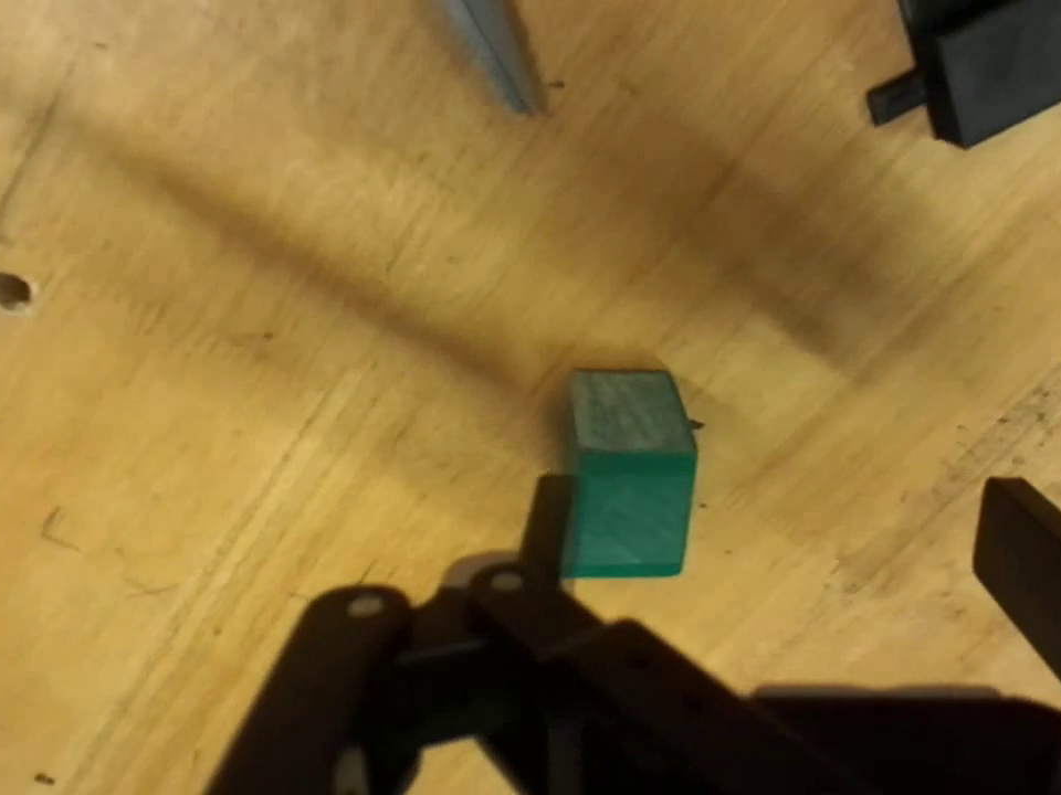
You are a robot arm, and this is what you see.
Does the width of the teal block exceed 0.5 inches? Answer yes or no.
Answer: yes
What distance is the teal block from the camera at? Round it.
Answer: Estimated at 7 inches.
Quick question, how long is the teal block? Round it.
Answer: Roughly 2 inches.
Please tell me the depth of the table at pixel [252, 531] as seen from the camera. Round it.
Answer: 8 inches from the camera.
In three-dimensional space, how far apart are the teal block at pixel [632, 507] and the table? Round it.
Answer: Just about 4 inches.
